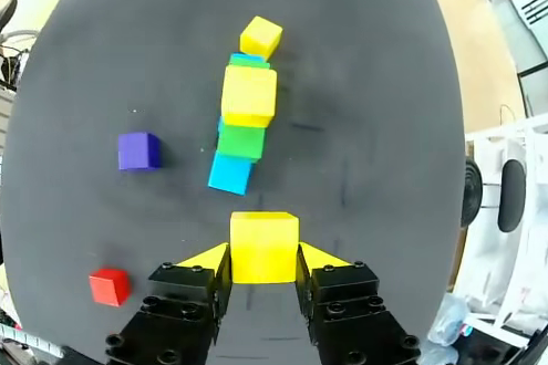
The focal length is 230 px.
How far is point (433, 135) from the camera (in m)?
0.253
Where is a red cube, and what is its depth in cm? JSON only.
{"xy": [111, 285], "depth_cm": 15.6}
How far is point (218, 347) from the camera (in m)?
0.192
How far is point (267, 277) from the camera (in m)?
0.097
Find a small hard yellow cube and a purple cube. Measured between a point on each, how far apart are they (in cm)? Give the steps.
Small hard yellow cube: pixel (262, 236), depth ≈ 10.2 cm
Purple cube: pixel (140, 149), depth ≈ 17.3 cm
Gap in the image plane ≈ 11.4 cm
Depth gap = 17.3 - 10.2 = 7.1 cm
Straight-line distance = sqrt(gap in the image plane^2 + depth gap^2) = sqrt(11.4^2 + 7.1^2) = 13.4 cm
